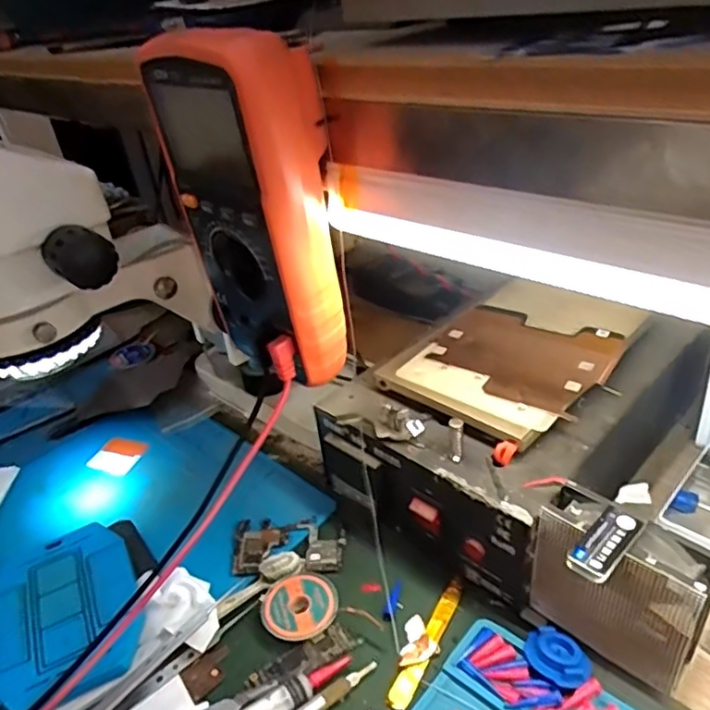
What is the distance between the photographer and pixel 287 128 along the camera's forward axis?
0.26 m

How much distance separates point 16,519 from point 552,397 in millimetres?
409

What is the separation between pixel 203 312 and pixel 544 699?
13.23 inches

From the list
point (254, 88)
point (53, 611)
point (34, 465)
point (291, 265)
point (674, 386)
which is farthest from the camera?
point (34, 465)

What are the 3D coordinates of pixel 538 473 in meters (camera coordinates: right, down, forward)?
(0.102, 0.066, 0.341)

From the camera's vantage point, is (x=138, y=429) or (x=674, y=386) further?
(x=138, y=429)

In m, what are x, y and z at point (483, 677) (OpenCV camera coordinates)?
(0.069, 0.173, 0.328)

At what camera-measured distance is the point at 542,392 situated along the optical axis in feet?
1.20

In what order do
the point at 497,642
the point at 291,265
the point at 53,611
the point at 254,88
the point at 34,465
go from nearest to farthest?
the point at 254,88, the point at 291,265, the point at 497,642, the point at 53,611, the point at 34,465

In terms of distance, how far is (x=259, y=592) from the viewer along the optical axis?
1.278 ft

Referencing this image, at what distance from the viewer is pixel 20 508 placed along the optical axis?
1.610 feet

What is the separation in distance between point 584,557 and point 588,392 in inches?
5.17

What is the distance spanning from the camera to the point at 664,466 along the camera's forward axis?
447 millimetres

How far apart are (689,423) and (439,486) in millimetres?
240

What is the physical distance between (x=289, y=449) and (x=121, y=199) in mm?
645

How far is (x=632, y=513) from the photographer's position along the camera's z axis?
302 mm

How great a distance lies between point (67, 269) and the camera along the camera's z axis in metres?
0.33

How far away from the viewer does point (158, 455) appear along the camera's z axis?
52.6 cm

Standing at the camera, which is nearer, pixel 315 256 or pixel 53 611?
pixel 315 256

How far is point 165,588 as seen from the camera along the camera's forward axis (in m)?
0.38

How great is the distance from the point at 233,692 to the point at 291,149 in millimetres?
291

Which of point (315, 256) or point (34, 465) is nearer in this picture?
point (315, 256)

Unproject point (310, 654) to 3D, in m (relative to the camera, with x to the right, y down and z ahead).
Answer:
(-0.026, 0.173, 0.354)
